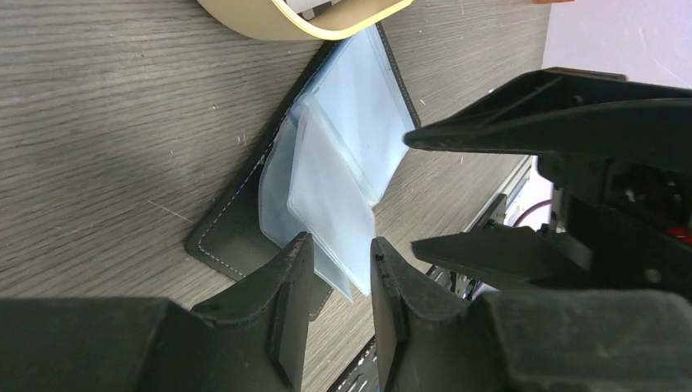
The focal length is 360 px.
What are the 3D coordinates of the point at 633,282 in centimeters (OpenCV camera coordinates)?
(12.4, 3.8, 15.2)

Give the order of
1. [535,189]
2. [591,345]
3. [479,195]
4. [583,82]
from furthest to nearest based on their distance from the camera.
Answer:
[535,189] → [479,195] → [583,82] → [591,345]

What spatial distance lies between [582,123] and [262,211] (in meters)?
0.135

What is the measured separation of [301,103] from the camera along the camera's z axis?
0.538ft

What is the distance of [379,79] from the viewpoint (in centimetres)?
20.8

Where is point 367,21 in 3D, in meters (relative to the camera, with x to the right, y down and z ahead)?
(0.008, -0.064, 0.130)

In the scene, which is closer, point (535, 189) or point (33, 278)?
point (33, 278)

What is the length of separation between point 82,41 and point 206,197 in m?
0.064

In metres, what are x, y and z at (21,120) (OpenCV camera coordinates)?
(-0.086, -0.020, 0.093)

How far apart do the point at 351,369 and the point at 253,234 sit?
0.564 feet

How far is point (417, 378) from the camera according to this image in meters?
0.060

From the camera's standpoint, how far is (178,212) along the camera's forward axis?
13.4cm

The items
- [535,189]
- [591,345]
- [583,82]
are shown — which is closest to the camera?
[591,345]

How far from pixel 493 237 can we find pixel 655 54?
20.88 inches

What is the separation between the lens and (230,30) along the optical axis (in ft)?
0.442

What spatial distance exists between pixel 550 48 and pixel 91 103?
2.222ft

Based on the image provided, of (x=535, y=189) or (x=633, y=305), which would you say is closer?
(x=633, y=305)

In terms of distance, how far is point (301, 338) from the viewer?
10.6 centimetres

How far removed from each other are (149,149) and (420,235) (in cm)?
25.6

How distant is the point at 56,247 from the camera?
10.5cm

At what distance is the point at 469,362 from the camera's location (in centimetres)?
3.9

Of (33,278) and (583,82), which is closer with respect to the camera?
(33,278)

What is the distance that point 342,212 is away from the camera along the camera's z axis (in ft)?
0.590
